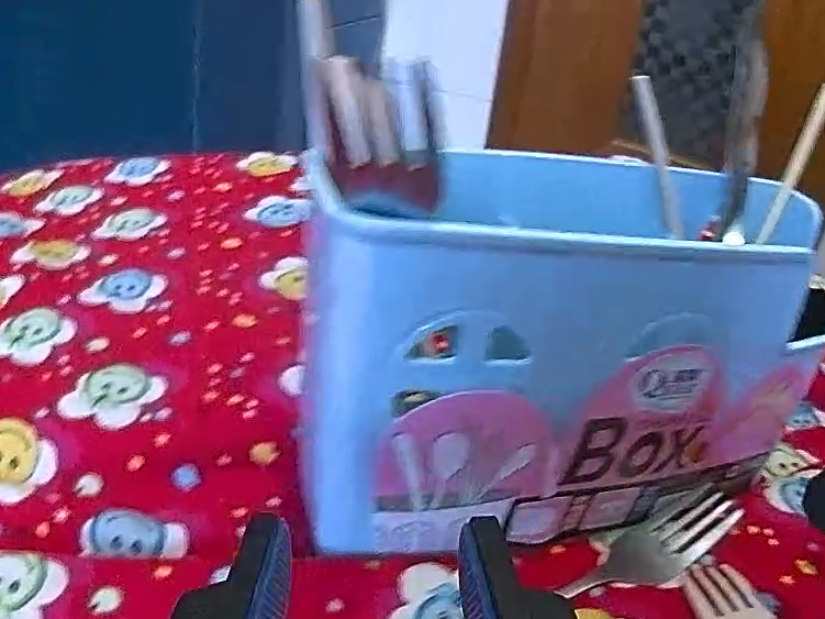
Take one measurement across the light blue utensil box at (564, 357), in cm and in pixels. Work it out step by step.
True span: about 12.3 cm
Endpoints: (563, 155), (565, 529)
Span in the image = sqrt((565 - 563)^2 + (529 - 155)^2) = 374 px
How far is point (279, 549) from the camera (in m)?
0.110
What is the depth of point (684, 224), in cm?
23.4
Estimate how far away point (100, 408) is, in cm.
24.2
